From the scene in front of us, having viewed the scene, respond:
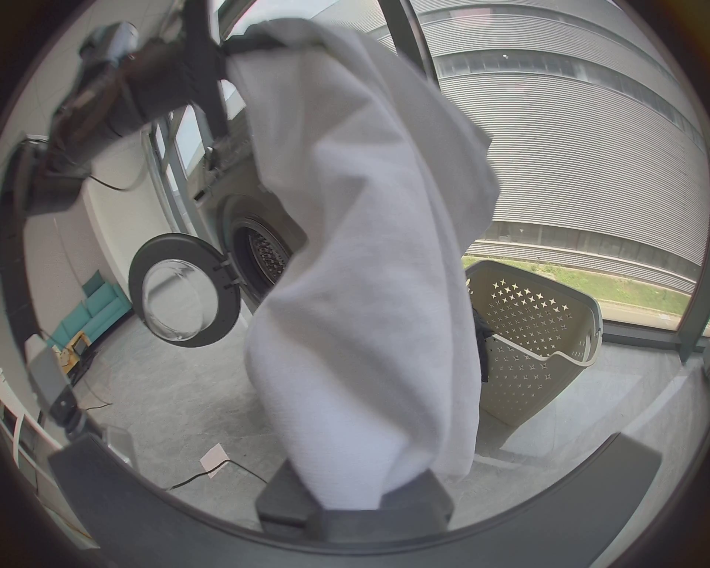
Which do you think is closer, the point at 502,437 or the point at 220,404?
the point at 502,437

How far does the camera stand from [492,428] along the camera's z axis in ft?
1.210

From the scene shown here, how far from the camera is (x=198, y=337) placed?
613 millimetres

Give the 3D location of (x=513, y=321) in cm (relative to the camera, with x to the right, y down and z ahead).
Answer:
(50.7, 11.7, 50.3)

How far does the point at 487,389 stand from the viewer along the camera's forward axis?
383mm

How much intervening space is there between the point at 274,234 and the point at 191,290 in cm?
44.8

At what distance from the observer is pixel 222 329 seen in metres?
0.678

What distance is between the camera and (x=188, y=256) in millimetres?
517

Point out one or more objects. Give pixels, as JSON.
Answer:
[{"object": "round glass-fronted door", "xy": [185, 289]}]

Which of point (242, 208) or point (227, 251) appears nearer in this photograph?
point (242, 208)

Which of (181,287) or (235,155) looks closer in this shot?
(235,155)

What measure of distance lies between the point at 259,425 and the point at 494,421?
0.728 metres

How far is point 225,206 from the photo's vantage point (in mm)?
443

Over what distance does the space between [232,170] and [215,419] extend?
85.4 cm

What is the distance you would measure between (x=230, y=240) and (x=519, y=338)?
0.968m

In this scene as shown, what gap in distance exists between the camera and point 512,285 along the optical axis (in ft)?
1.576

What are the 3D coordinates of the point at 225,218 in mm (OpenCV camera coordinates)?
(-381, -194, 479)

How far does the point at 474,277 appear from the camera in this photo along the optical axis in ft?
1.787
